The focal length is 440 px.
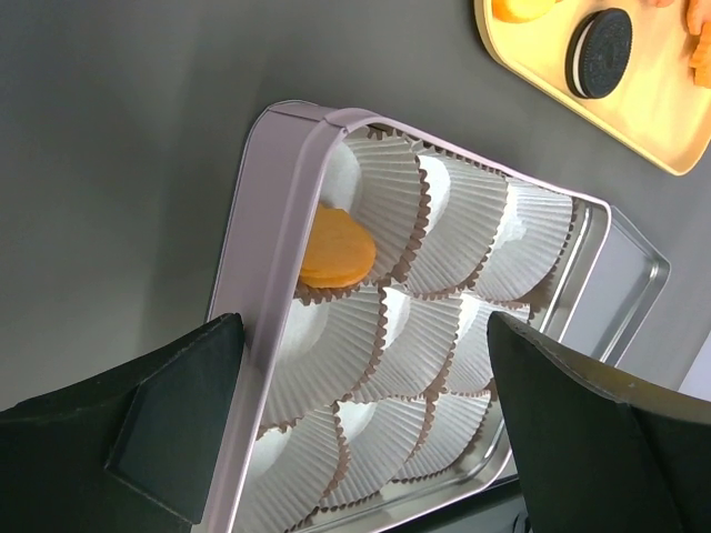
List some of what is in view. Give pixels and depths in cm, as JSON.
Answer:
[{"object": "black cookie", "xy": [600, 52], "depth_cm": 24.0}]

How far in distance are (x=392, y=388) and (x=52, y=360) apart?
138mm

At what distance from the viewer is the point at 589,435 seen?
0.261 feet

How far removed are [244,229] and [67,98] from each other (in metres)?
0.064

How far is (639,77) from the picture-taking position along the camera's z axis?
290mm

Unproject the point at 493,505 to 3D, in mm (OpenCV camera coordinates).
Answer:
(134, 241, 434)

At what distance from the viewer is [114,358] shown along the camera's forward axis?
0.164 metres

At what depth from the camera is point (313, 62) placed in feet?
0.542

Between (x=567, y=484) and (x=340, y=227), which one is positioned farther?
(x=340, y=227)

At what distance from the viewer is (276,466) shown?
20.6 centimetres

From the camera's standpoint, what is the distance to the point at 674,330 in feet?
1.830

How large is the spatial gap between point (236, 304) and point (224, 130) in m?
0.063

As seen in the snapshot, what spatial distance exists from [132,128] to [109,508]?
112mm

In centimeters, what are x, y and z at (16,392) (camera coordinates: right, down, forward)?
(-12.0, 4.3, 14.9)

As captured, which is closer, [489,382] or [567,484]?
[567,484]

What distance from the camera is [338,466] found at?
204 millimetres

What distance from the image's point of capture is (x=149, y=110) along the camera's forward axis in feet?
0.460

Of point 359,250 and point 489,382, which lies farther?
point 489,382
